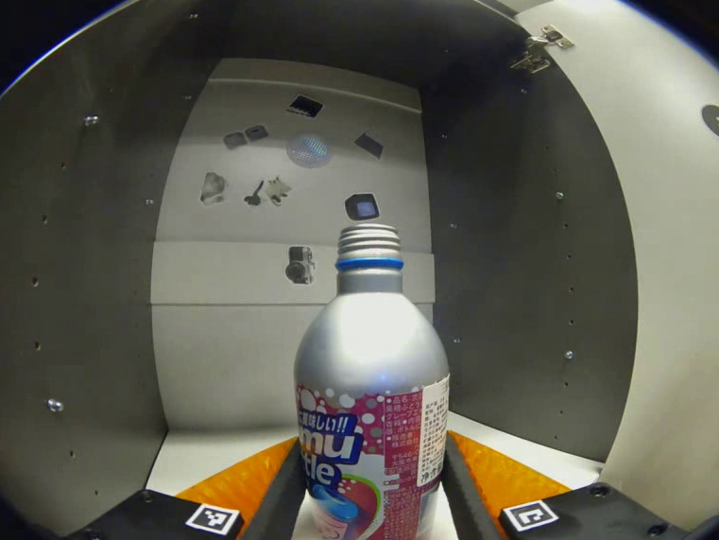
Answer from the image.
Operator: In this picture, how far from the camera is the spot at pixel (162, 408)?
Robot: 242mm.
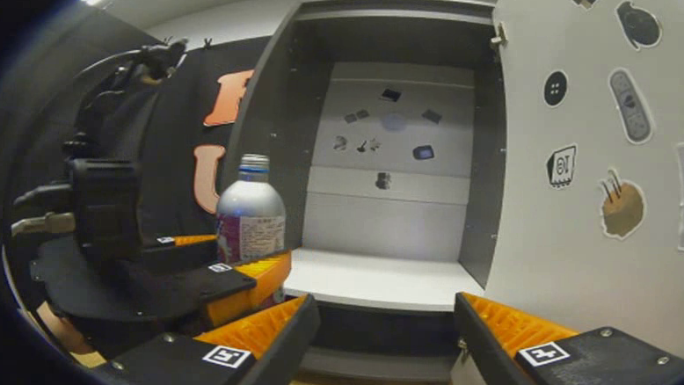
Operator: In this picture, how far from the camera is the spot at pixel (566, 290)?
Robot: 142mm.
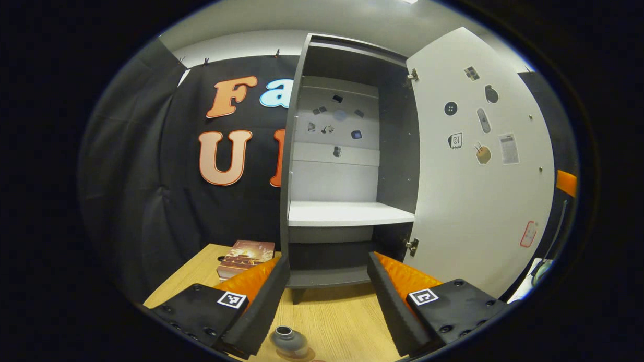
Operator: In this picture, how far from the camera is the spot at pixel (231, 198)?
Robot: 711mm.
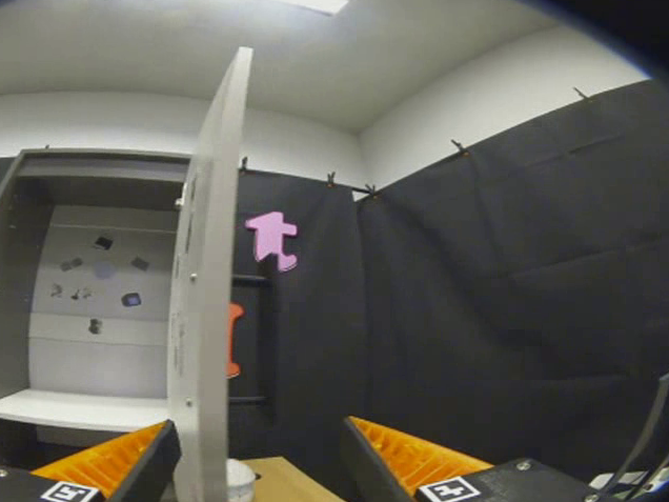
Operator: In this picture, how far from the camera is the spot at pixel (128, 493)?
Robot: 59mm.
